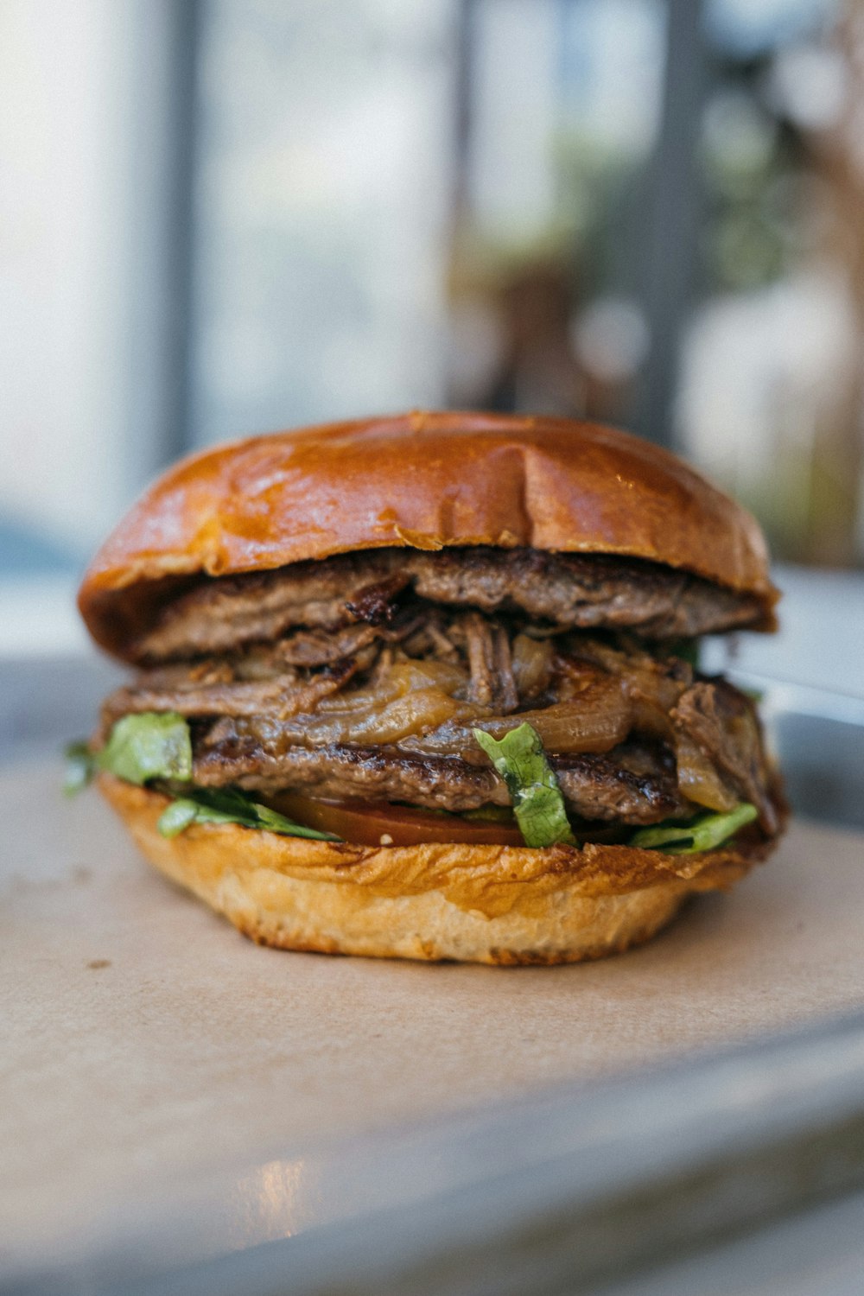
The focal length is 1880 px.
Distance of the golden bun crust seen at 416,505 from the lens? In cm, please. About 29.8 cm
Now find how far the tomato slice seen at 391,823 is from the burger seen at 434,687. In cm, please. About 2.3 cm
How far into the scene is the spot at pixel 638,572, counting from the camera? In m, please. About 0.312 m
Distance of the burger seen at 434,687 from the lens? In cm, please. About 30.3 cm
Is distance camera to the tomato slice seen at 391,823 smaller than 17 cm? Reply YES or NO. NO
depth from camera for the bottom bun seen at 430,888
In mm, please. About 297 mm
